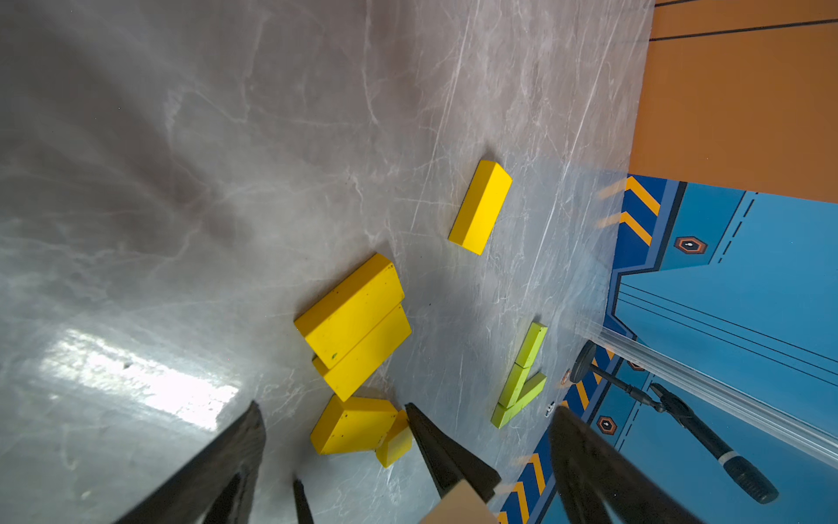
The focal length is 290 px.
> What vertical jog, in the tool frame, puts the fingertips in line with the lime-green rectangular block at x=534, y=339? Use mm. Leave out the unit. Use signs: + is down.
190
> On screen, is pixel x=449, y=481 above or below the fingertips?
below
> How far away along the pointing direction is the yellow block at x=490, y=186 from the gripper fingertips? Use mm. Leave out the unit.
145
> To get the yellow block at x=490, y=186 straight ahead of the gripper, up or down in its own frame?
up
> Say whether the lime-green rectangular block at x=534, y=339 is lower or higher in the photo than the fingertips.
higher
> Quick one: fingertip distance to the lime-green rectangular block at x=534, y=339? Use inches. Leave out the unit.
14.2
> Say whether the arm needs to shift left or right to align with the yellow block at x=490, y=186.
right
